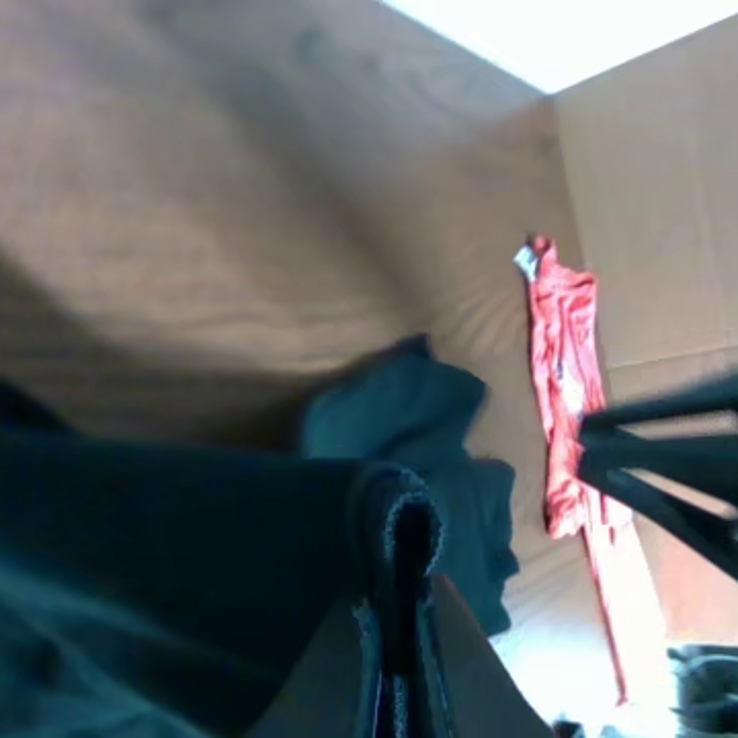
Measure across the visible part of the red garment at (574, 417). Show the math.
Physical span ≈ 58.1 cm
Opposite edges: (539, 236), (629, 699)
Apparent span = √((629 - 539)² + (699 - 236)²) = 472 px
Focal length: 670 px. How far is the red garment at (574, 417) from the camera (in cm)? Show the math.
Distance from the camera = focal length × physical span / apparent span = 670 × 58.1 / 472 = 82.5 cm
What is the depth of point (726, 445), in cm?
21.1
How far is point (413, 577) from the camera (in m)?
0.09
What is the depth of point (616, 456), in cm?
23.2
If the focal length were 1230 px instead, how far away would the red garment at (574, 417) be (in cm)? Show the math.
Distance from the camera = focal length × physical span / apparent span = 1230 × 58.1 / 472 = 151.4 cm
